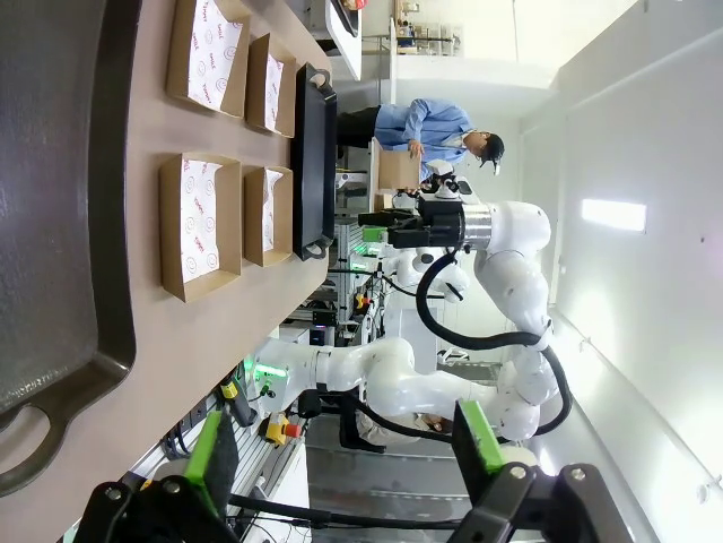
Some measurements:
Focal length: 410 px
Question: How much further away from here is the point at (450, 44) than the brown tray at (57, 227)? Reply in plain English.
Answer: Something like 349 centimeters.

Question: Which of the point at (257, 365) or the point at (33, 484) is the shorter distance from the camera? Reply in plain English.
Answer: The point at (33, 484) is nearer.

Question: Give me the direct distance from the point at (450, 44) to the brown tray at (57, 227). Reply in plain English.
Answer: It's about 441 centimeters.

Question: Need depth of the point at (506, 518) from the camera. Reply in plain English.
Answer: Depth: 8 centimeters.

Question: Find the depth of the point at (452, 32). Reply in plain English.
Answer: Approximately 362 centimeters.

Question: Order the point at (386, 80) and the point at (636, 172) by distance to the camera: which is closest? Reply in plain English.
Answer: I'd say the point at (636, 172).

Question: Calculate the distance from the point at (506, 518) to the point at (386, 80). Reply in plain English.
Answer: Close to 404 centimeters.

